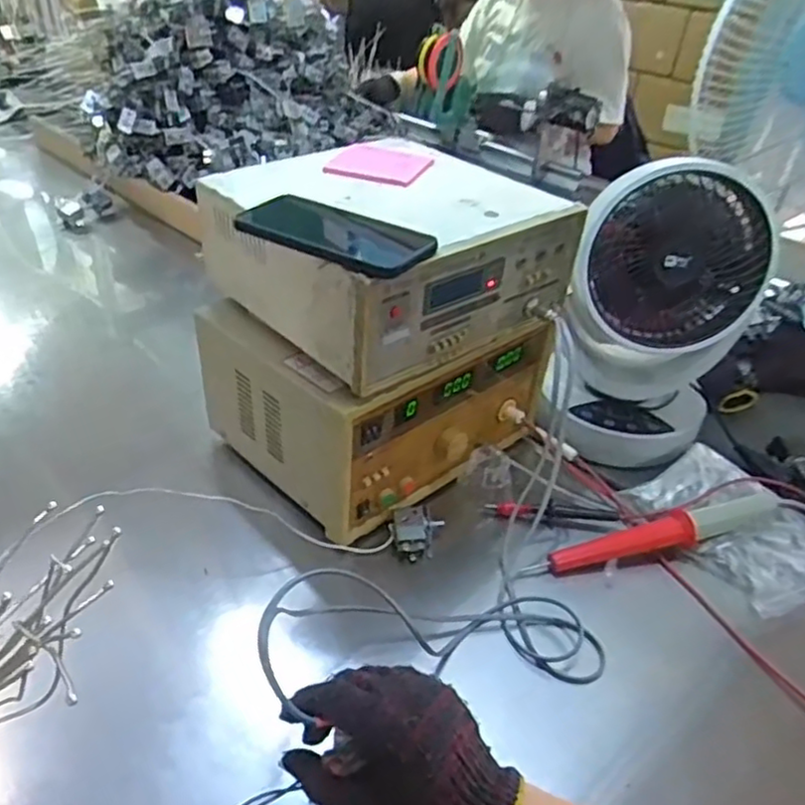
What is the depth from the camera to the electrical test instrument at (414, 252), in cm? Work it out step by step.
Edges: (214, 287), (586, 207)
Physical span across the view ≈ 37.8 cm
Span in the image = √((586 - 214)² + (287 - 207)²) = 381 px
Focal length ≈ 690 px
Distance from the camera = focal length · physical span / span in the image = 690 · 37.8 / 381 = 68.5 cm
